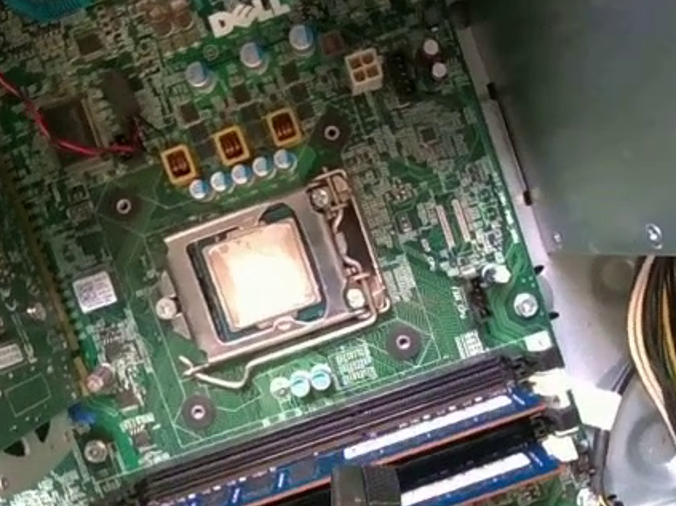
Operator: At what distance from the camera does the spot at pixel (320,495) appear? (Unit: centimetres) Return JSON.
Robot: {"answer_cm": 18.6}
Operator: Now find how far the spot at pixel (91,382) is from the motherboard at (440,249). (Unit: centimetres) Return JSON.
Robot: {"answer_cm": 12.5}
Operator: The motherboard at (440,249) — depth? (Unit: centimetres) Return JSON.
Robot: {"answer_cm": 21.7}
Operator: Would you say the spot at pixel (392,225) sits under 10 cm away from the camera? Return JSON.
Robot: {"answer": false}
Operator: what depth is the spot at pixel (242,305) at
(Unit: centimetres) Return JSON.
Robot: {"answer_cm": 21.1}
Operator: depth of the spot at pixel (322,367)
(Unit: centimetres) Return JSON.
Robot: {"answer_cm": 21.6}
Operator: How far is the spot at pixel (649,102) from where the picture was taken? (Unit: centimetres) Return JSON.
Robot: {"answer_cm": 13.8}
Operator: how far between the spot at pixel (322,367) and the spot at pixel (320,495)
(Unit: centimetres) Return JSON.
Robot: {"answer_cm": 4.5}
